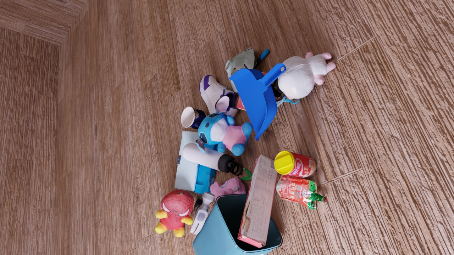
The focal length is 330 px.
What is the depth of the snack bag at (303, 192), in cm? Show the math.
Edges: (276, 183), (325, 199)
Real span ≈ 15.2 cm
Apparent span = √((325 - 276)² + (199 - 183)²) = 52 px
Distance = focal length · real span / apparent span = 330 · 15.2 / 52 = 96.5 cm
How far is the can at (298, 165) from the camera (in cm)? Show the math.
Edges: (274, 161), (316, 168)
Real span ≈ 12.5 cm
Apparent span = √((316 - 274)² + (168 - 161)²) = 43 px
Distance = focal length · real span / apparent span = 330 · 12.5 / 43 = 95.9 cm
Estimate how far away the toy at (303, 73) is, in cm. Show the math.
Edges: (283, 64), (335, 64)
Real span ≈ 15.8 cm
Apparent span = 335 - 283 = 52 px
Distance = focal length · real span / apparent span = 330 · 15.8 / 52 = 100.3 cm
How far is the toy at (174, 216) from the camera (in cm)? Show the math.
Edges: (177, 189), (178, 237)
Real span ≈ 19.0 cm
Apparent span = √((178 - 177)² + (237 - 189)²) = 48 px
Distance = focal length · real span / apparent span = 330 · 19.0 / 48 = 130.6 cm
